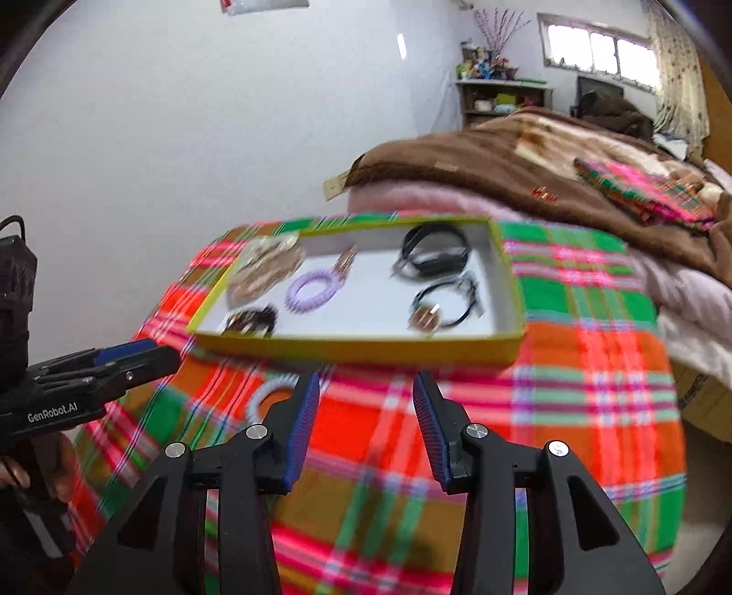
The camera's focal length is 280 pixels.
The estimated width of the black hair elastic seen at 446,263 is 6.2 cm.
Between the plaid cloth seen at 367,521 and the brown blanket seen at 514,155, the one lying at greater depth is the brown blanket.
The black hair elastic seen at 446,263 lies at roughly 23.9 cm from the camera.
